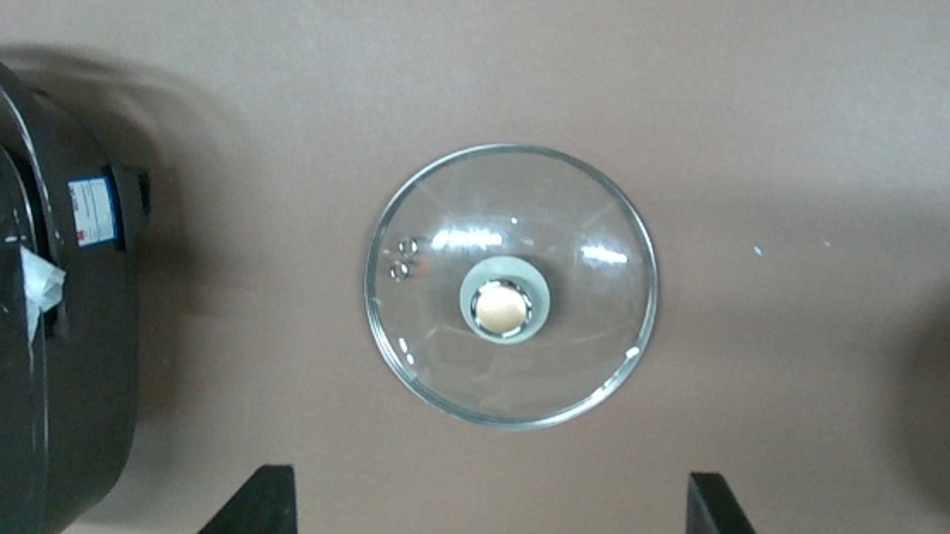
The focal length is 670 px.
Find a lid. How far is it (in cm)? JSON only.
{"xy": [512, 275], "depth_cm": 50.1}
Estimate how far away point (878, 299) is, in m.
0.543
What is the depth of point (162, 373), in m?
0.578
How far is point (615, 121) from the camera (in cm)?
52.6
